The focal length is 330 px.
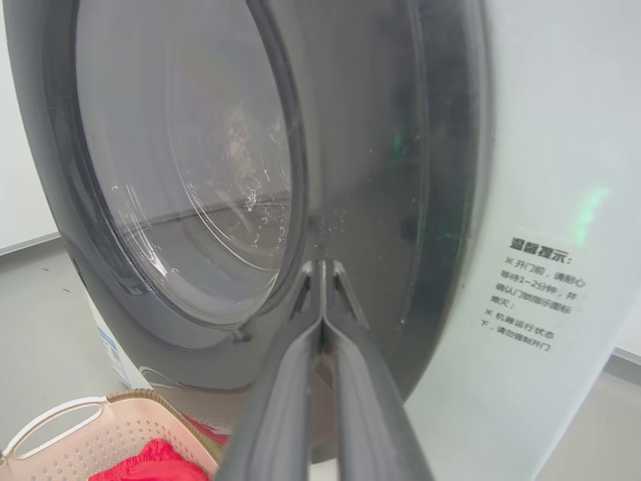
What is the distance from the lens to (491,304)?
0.131m

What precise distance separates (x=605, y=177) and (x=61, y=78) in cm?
37.3

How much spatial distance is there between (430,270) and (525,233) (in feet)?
0.115

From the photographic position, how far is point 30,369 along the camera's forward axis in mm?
597

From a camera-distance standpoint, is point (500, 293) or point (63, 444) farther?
point (63, 444)

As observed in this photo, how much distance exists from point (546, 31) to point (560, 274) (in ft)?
0.256

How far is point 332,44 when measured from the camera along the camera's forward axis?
0.116m

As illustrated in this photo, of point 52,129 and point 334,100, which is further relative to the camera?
point 52,129

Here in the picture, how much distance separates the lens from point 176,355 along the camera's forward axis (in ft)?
0.857

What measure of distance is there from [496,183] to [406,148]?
3.3cm

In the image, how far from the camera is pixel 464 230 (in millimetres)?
123

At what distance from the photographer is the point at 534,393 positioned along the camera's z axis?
13.1cm

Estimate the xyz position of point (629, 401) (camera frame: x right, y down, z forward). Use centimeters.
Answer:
(51.9, 26.9, 52.2)

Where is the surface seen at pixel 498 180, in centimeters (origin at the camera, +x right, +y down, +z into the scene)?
(6.1, -2.0, 11.5)

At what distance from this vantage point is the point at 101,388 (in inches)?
22.03

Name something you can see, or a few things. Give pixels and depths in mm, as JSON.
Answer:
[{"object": "door", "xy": [383, 166], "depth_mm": 120}]

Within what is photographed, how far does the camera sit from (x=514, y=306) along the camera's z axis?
12.7cm

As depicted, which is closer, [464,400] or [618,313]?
[618,313]
